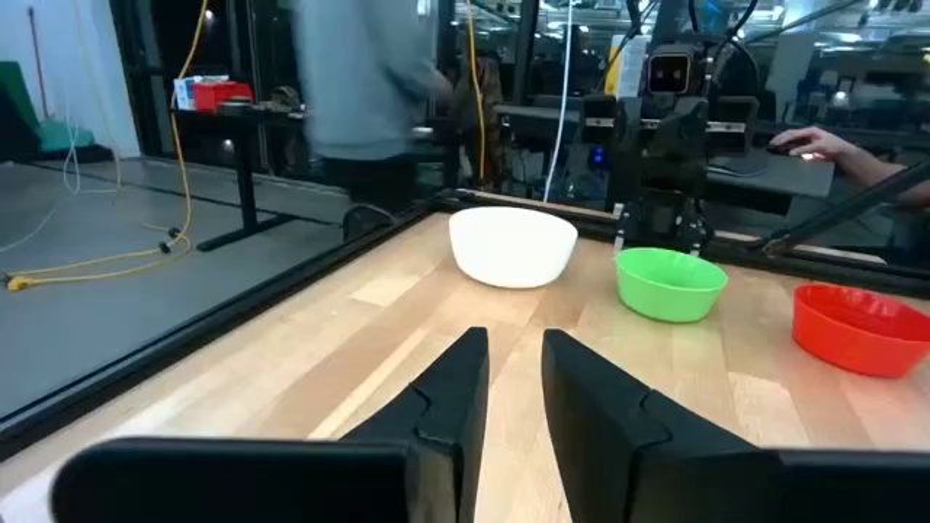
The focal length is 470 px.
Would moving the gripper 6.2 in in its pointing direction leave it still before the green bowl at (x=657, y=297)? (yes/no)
Yes
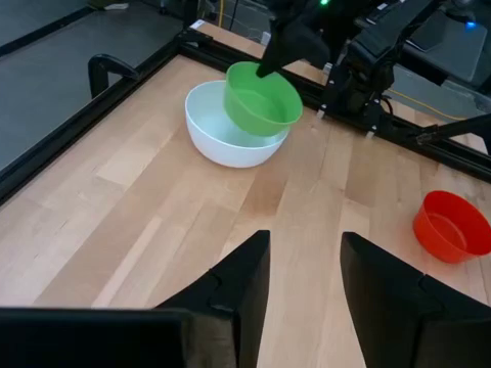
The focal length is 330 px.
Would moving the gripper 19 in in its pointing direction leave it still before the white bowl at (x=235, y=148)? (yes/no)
No
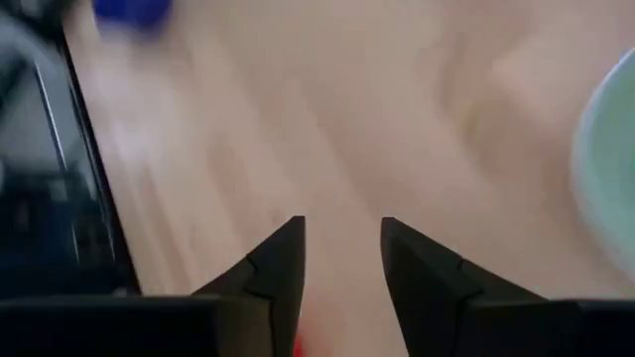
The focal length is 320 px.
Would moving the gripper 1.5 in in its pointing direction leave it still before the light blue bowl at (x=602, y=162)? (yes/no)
Yes
